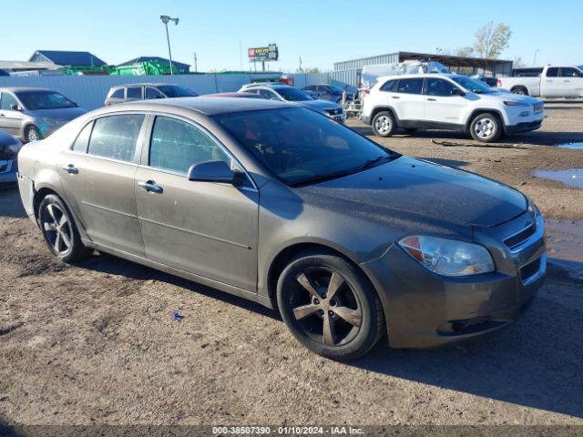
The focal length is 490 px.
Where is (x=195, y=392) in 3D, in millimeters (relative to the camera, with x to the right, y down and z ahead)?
(-582, 1056, 2988)

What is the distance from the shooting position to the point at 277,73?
128 feet

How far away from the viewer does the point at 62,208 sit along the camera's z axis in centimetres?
485

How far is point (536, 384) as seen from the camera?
293 cm

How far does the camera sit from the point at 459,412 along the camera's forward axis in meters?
2.73

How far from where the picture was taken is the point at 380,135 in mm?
14797

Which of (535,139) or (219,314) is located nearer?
(219,314)

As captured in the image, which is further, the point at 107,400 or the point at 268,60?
the point at 268,60

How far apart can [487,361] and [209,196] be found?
2.19 metres

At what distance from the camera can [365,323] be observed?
3012 mm

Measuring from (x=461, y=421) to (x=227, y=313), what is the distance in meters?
1.96

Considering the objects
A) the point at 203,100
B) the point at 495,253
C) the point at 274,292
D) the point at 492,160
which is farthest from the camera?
the point at 492,160

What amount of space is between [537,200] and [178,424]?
5926 millimetres

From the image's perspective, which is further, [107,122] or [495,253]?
[107,122]

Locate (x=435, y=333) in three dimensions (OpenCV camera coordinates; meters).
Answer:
(0.85, 0.68, 2.90)

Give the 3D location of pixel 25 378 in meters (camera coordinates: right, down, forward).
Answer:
(-1.73, 1.04, 3.20)

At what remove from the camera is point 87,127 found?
15.2ft

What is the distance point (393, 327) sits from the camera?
9.68 ft

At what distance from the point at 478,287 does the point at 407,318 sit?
0.44 metres

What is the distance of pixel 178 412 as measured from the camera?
9.24 ft

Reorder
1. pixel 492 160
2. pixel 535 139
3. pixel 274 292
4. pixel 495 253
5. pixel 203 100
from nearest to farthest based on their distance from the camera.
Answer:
1. pixel 495 253
2. pixel 274 292
3. pixel 203 100
4. pixel 492 160
5. pixel 535 139

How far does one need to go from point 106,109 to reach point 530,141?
1137 cm

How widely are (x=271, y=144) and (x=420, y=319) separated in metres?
1.72
